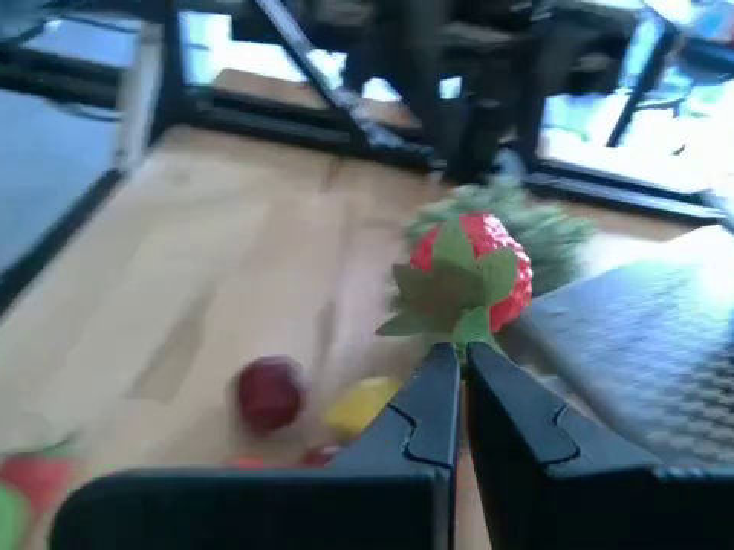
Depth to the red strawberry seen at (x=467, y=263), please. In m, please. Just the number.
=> 0.131
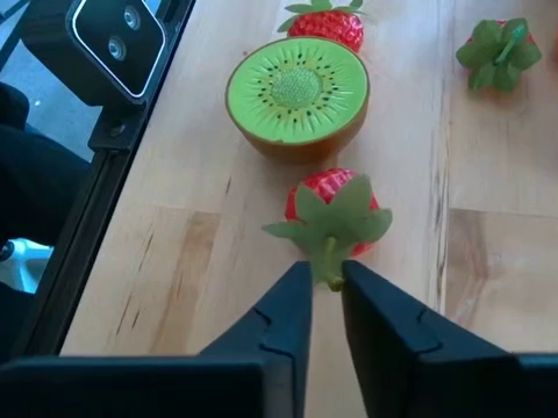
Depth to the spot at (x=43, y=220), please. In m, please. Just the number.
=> 0.512
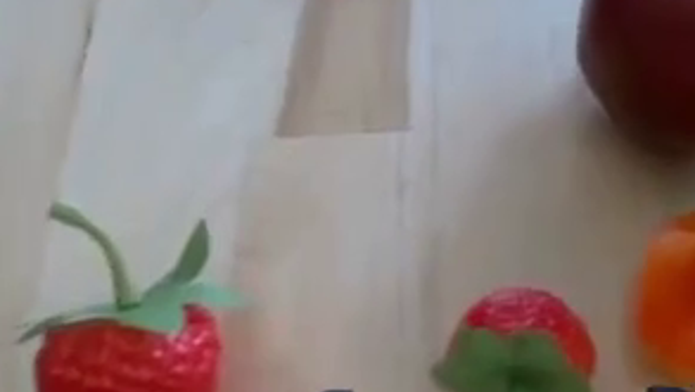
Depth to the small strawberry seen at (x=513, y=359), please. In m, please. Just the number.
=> 0.125
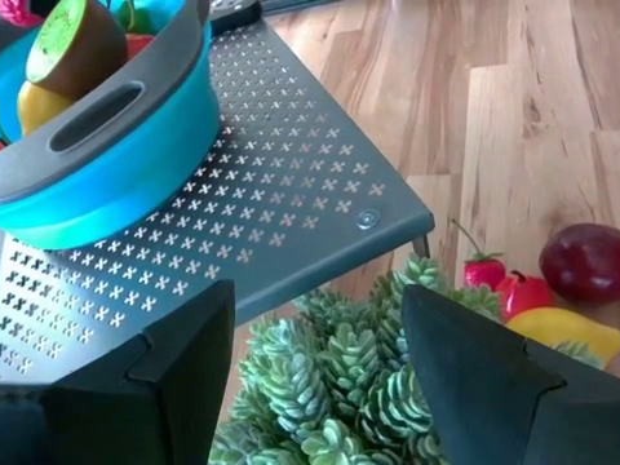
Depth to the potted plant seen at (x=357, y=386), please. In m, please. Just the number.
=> 0.143
